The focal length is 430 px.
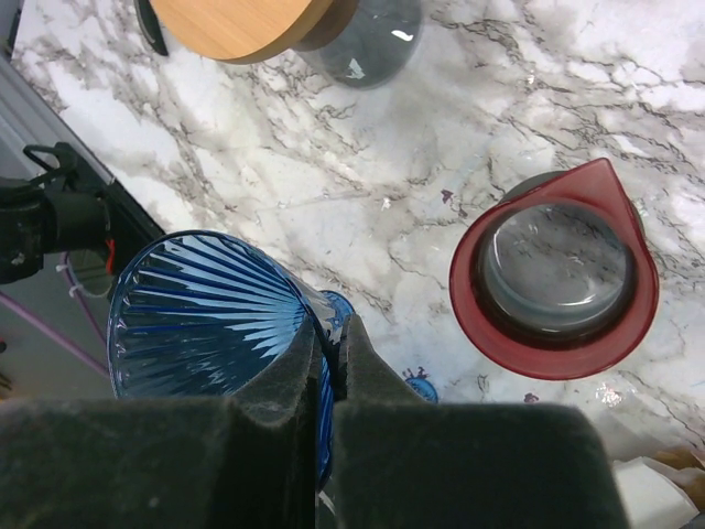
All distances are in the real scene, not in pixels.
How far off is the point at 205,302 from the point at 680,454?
0.293m

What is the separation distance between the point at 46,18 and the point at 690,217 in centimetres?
62.4

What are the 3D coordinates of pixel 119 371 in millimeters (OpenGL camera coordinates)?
(-85, -37, -154)

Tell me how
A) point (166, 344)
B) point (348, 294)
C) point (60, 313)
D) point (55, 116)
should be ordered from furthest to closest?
point (60, 313)
point (55, 116)
point (348, 294)
point (166, 344)

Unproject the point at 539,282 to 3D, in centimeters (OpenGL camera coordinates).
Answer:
(12.1, -1.0, -28.4)

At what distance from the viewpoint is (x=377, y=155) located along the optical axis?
12.63 inches

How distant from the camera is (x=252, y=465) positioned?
1.78 inches

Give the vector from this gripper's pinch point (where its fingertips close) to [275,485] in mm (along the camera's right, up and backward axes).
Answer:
(-4, -8, 94)

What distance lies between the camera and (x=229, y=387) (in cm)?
17.4

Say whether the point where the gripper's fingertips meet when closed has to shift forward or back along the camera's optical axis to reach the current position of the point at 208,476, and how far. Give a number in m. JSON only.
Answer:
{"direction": "back", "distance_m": 0.116}

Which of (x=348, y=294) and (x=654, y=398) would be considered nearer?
(x=654, y=398)

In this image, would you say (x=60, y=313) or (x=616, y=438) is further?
(x=60, y=313)

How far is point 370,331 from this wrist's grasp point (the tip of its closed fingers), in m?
0.204

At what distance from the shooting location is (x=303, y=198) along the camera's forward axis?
35.7 centimetres

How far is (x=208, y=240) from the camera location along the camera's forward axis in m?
0.137

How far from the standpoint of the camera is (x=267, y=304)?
0.177m

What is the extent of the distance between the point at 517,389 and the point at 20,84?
633 mm

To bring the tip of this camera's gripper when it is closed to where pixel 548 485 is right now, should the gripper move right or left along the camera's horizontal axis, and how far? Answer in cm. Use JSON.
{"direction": "right", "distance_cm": 1.9}

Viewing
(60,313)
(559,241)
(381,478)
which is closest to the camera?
(381,478)

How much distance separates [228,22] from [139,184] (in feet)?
1.019

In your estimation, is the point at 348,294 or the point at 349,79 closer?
the point at 349,79

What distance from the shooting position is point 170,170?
1.385 feet

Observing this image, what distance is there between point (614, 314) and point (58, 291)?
2.003 ft

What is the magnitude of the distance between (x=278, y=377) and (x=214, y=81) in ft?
1.180

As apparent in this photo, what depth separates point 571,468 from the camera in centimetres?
3.0

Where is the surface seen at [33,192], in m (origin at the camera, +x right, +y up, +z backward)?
(-0.292, 0.068, -0.387)

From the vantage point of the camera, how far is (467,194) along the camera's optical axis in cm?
29.6
